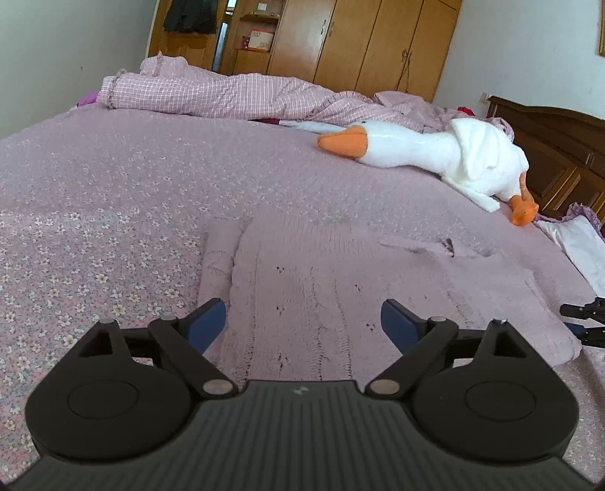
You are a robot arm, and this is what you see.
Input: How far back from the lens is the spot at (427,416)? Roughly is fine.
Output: 47 mm
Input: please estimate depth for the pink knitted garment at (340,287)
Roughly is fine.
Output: 274 mm
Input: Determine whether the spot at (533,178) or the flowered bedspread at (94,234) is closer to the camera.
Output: the flowered bedspread at (94,234)
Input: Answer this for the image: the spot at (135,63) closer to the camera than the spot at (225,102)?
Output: no
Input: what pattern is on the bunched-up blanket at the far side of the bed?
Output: a small check pattern
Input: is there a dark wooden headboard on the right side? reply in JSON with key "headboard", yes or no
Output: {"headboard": "yes"}
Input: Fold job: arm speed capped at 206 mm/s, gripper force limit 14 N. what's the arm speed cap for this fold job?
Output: The arm speed is capped at 206 mm/s.
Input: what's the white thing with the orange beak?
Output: It's a plush goose toy.
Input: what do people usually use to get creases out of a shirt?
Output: an iron or a steamer
